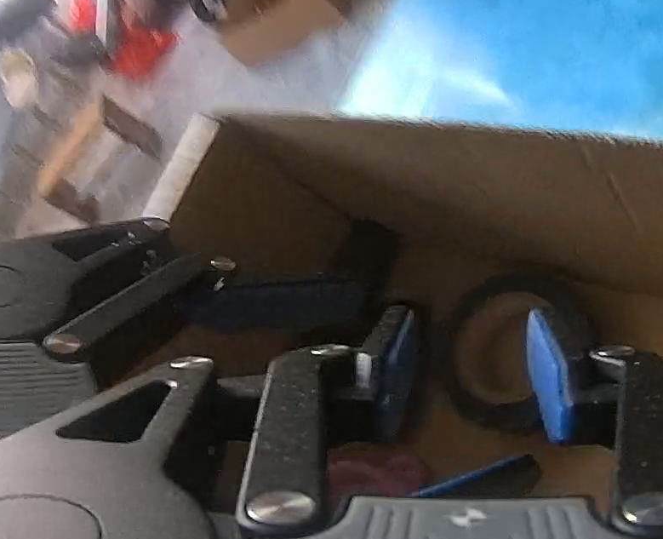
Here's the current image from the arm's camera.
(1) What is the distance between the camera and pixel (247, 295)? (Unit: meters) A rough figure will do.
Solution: Roughly 0.22 meters from the viewpoint.
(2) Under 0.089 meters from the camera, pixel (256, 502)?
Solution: Yes.
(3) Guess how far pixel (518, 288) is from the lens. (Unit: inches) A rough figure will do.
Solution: Its depth is about 10 inches.
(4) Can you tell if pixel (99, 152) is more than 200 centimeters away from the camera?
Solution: No.
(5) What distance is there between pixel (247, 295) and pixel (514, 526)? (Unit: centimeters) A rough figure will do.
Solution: It comes to 17 centimeters.
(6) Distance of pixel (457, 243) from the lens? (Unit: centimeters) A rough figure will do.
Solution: I'd say 29 centimeters.
